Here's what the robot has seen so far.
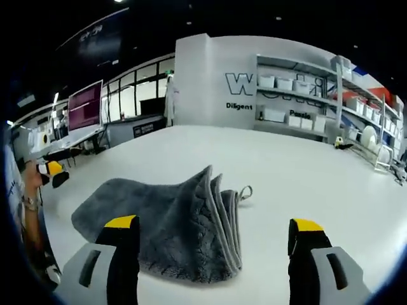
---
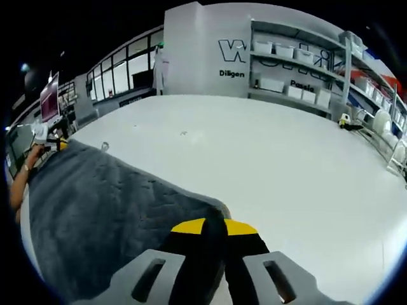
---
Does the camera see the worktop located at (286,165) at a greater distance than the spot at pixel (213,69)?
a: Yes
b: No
b
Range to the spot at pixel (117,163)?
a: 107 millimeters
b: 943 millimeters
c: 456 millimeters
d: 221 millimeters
d
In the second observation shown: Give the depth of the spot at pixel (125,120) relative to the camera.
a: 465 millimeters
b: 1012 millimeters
a
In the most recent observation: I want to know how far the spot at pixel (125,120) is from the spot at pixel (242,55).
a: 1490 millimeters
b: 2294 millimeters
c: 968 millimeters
b
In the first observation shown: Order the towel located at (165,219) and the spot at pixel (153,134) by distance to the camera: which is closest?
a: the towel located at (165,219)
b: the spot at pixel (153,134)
a
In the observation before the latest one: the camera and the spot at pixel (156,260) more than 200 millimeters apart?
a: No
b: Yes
a
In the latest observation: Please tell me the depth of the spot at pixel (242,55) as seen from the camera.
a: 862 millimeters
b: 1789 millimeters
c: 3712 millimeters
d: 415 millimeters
b
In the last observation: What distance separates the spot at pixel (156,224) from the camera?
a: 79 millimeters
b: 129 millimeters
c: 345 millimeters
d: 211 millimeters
b
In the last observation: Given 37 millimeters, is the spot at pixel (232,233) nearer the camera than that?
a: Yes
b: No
b
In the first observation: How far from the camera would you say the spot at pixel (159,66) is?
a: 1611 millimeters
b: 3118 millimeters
b
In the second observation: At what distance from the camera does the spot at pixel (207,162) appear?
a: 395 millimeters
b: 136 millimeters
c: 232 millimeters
c
